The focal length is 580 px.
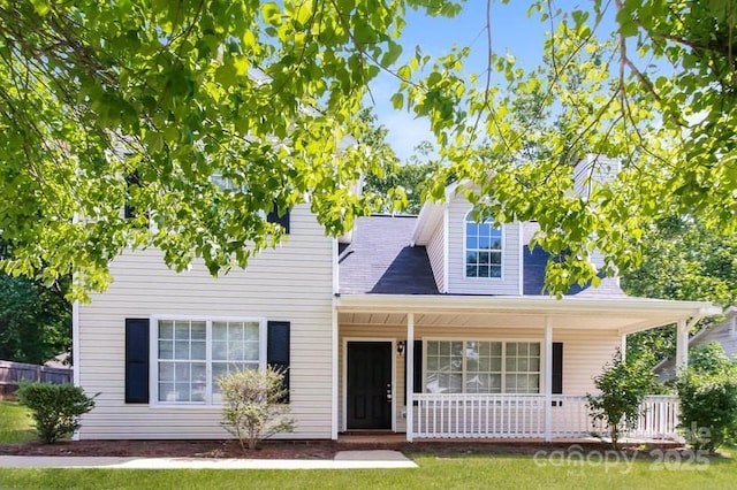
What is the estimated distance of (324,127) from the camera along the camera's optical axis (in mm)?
4230

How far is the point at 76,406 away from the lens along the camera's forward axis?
919 cm

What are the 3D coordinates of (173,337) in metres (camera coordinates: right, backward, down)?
(-3.40, -10.09, 1.61)

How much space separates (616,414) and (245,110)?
8682mm

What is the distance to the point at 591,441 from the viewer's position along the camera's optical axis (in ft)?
35.0

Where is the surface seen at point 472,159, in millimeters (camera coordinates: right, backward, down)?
(909, -5055, -749)

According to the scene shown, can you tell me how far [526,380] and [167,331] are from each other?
7.41 metres

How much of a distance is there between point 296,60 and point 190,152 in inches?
32.1

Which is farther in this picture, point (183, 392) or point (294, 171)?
point (183, 392)

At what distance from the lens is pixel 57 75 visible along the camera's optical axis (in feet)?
14.9

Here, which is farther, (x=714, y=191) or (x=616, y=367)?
(x=616, y=367)

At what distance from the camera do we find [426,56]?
152 inches

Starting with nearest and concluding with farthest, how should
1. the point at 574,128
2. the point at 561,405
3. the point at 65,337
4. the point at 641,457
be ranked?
the point at 574,128
the point at 641,457
the point at 561,405
the point at 65,337

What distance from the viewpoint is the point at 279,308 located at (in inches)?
404

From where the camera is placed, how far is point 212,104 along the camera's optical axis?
355 cm

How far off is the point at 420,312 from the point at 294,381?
2.54m

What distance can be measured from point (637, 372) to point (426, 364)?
13.3 ft

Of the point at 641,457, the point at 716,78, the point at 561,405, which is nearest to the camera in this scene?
the point at 716,78

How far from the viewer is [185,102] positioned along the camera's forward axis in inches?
109

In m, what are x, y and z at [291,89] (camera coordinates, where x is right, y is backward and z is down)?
(-0.41, -3.12, -0.84)

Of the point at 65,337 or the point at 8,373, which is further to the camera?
the point at 65,337

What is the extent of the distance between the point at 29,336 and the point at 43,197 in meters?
20.6

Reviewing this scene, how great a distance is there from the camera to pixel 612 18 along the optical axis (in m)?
4.29
